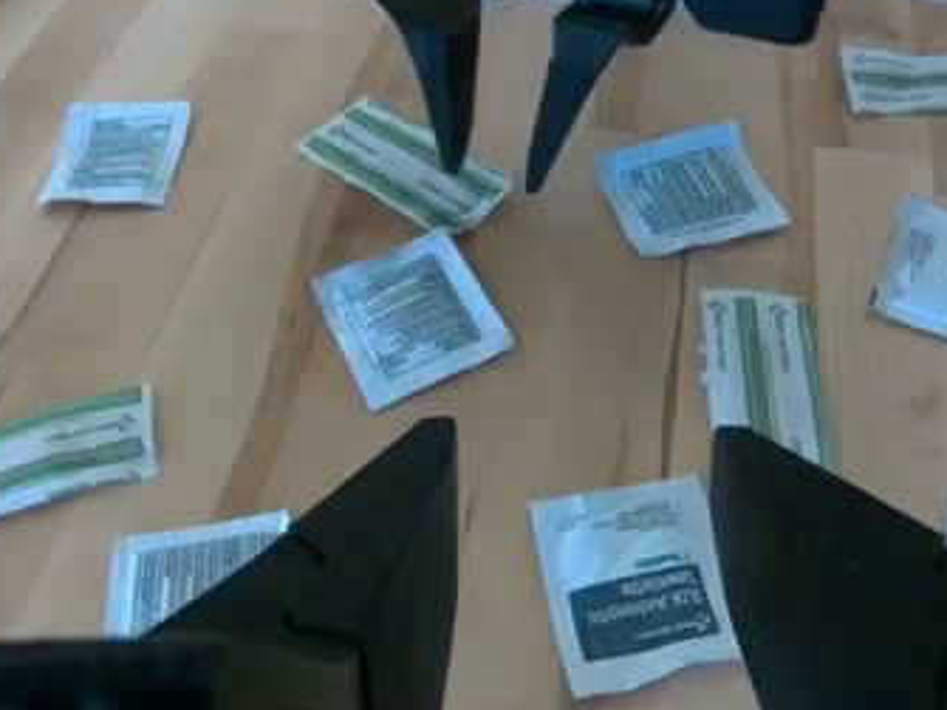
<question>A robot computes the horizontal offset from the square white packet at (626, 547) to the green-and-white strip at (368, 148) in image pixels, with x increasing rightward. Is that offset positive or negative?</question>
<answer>Negative</answer>
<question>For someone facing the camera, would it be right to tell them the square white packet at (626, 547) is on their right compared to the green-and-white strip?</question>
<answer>No</answer>
